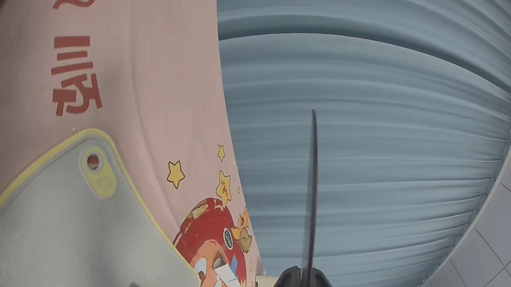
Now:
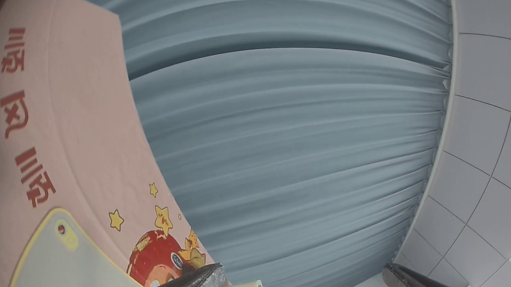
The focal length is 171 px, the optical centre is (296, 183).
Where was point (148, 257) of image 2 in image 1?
[201, 229]
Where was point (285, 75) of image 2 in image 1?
[365, 68]
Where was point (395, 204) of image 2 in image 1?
[440, 229]
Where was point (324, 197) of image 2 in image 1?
[374, 205]
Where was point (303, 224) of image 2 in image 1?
[345, 228]
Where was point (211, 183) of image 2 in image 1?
[265, 165]
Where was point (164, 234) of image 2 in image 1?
[222, 205]
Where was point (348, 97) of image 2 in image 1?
[422, 105]
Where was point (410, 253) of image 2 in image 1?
[438, 284]
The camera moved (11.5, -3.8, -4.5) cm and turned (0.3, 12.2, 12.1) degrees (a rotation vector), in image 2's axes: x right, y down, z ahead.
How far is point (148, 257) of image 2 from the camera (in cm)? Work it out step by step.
Match in image 1: (201, 229)
Lens distortion: too large to triangulate
Estimated depth ≈ 27.1 cm
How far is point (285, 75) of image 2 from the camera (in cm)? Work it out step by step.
Match in image 1: (365, 68)
Lens distortion: too large to triangulate
Estimated depth ≈ 81.1 cm
